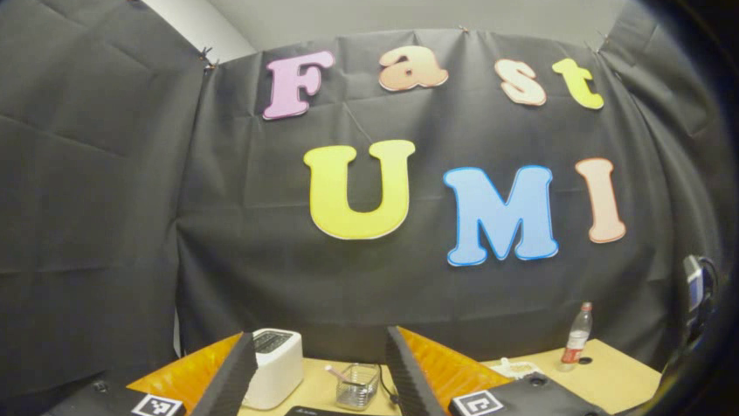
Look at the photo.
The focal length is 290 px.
Depth comparison of the surface at x=526, y=214 and the surface at x=217, y=37: the farther is the surface at x=217, y=37.
Depth comparison of the surface at x=270, y=16 and the surface at x=260, y=40: the farther is the surface at x=260, y=40.
Going straight from the surface at x=493, y=104 to the surface at x=270, y=16 covers 293.4 centimetres.
Seen from the camera, the surface at x=493, y=104 lies at a depth of 88.6 centimetres.
Looking through the camera, the surface at x=289, y=169 is about 91.1 centimetres away.
From the lens, the surface at x=439, y=175 is about 85.2 centimetres away.
